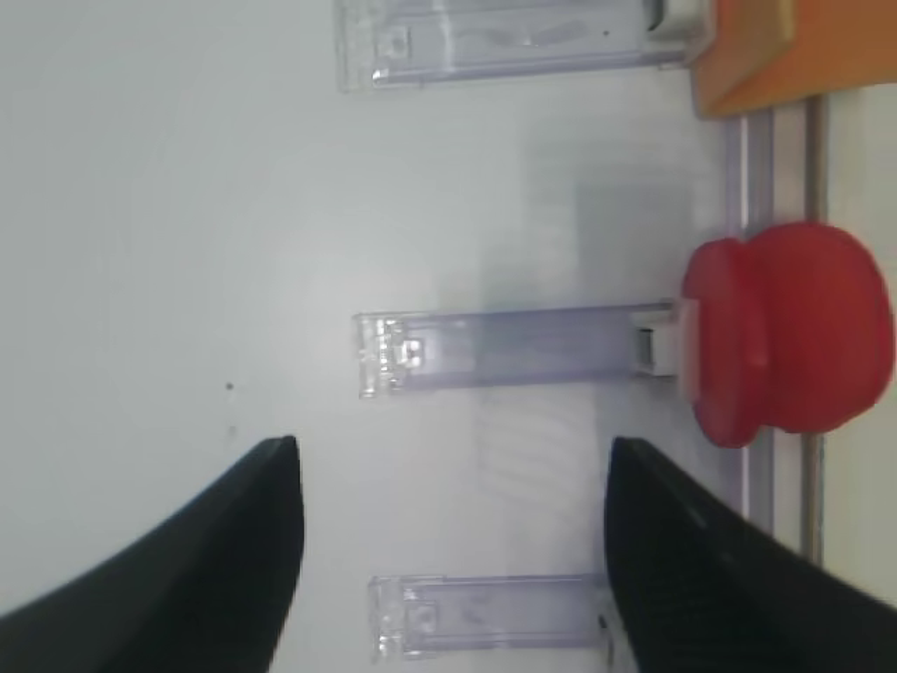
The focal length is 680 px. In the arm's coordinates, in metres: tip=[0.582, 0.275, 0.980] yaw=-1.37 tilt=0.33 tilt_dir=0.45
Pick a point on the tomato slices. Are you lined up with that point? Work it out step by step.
Tomato slices: pixel (792, 338)
Going straight down, the gripper lands at: (484, 340)
Error right in the image ~ 0.110 m
Error up in the image ~ 0.008 m
Image right, in the arm's axes = (cos(yaw), sin(yaw)) = (cos(-1.37), sin(-1.37)) = (0.199, -0.980)
Image up, in the arm's axes = (-sin(yaw), cos(yaw)) = (0.980, 0.199)
Move = error right * image right + error up * image up = 0.110 * (0.199, -0.980) + 0.008 * (0.980, 0.199) = (0.030, -0.106) m
New position = tip + move = (0.582, 0.275) + (0.030, -0.106) = (0.612, 0.169) m
Length of the move = sqrt(0.030**2 + (-0.106)**2) = 0.110 m
Lined up (within 0.02 m)? 0.110 >= 0.02, so no
